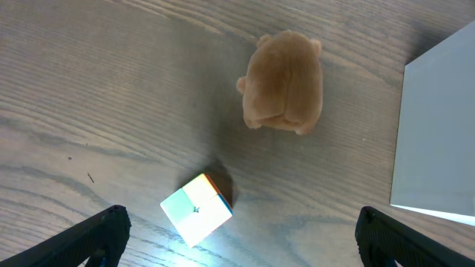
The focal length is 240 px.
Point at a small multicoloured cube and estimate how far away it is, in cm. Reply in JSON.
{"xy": [197, 208], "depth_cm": 22.4}
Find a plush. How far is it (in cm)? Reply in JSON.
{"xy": [279, 86], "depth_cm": 22.7}
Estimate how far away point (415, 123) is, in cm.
27.3
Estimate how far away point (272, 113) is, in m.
0.236
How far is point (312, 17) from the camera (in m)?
0.329
